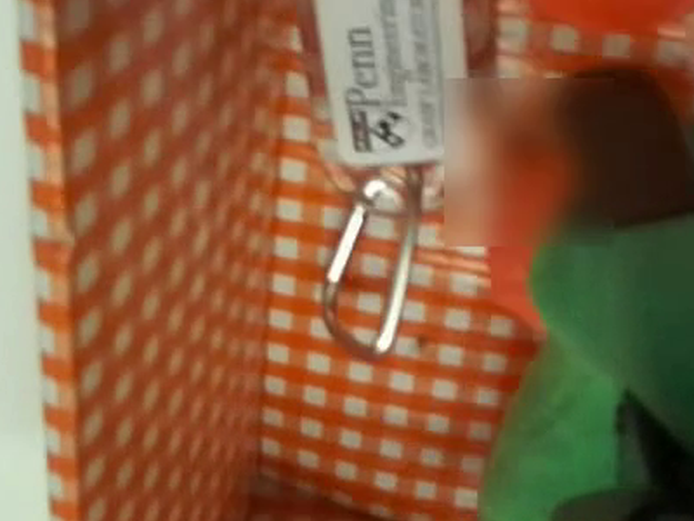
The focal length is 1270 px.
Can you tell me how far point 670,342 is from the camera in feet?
0.515

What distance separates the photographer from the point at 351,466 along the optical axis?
330 mm

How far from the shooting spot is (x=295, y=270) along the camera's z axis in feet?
0.991

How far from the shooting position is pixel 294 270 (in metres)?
0.302

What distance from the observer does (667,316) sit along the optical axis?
0.526 feet

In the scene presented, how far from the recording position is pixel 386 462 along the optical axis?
32.5cm

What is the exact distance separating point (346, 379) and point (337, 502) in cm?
4.1

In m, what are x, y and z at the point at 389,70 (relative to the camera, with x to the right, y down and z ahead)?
(0.008, -0.036, 0.244)

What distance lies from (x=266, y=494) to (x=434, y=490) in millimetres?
46

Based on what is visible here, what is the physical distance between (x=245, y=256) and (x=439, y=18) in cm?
7.5

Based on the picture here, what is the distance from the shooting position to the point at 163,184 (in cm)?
21.9

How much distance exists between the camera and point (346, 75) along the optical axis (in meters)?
0.246

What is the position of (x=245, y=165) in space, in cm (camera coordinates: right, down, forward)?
(-2.0, -1.9, 26.6)

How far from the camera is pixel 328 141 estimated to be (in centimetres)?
27.2

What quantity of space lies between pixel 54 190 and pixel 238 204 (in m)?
0.087

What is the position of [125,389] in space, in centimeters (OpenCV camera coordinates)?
(-3.8, 2.3, 22.6)
